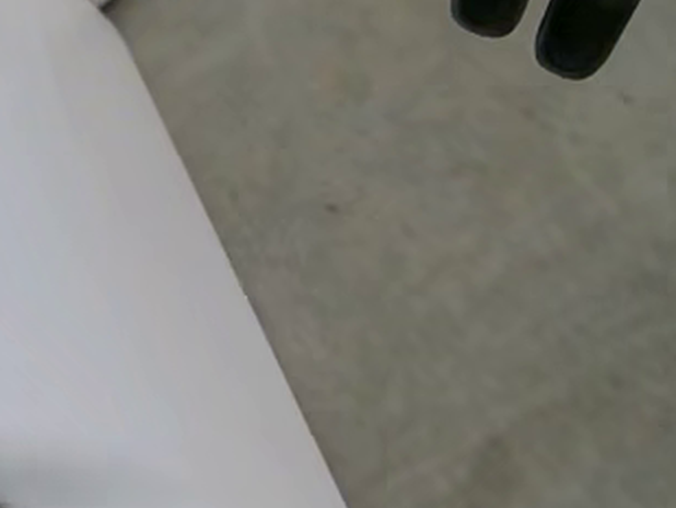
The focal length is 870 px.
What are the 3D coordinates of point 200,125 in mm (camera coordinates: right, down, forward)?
(-128, -118, 790)

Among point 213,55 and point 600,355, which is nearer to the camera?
point 600,355

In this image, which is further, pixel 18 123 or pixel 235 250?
pixel 235 250

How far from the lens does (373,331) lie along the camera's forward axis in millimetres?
655

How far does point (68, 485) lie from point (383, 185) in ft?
1.24

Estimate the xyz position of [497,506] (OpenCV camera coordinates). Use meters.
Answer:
(0.104, 0.166, 0.582)

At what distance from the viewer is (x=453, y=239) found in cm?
64.6

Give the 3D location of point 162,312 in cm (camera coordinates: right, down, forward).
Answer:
(-11.6, 3.8, 56.4)

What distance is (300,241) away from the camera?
27.81 inches

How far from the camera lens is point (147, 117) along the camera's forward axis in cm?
77.4

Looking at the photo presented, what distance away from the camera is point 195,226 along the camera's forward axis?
71.0 centimetres

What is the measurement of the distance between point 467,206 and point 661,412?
0.632ft

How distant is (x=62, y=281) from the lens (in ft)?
1.56

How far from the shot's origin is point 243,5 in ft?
2.64

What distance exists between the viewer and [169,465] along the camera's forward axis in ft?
1.51

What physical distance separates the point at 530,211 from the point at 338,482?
0.24 meters

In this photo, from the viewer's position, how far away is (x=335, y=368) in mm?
662

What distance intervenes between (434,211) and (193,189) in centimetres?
22.7

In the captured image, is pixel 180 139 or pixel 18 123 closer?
pixel 18 123

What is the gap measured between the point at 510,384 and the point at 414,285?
10.2 cm

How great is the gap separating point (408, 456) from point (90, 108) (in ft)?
1.17
